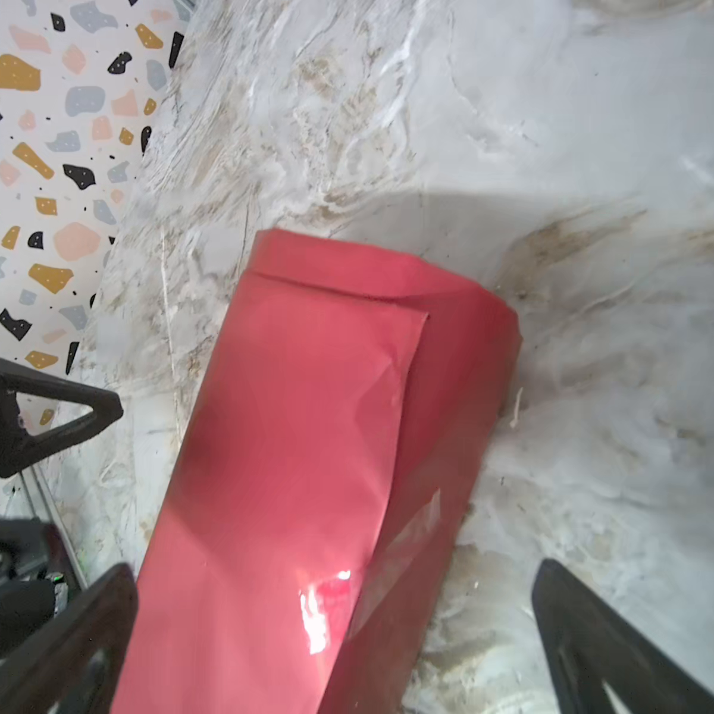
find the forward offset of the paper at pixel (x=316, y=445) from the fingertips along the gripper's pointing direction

Roughly 2.3 inches ahead of the tips.

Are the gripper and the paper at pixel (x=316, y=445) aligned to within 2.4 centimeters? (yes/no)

yes

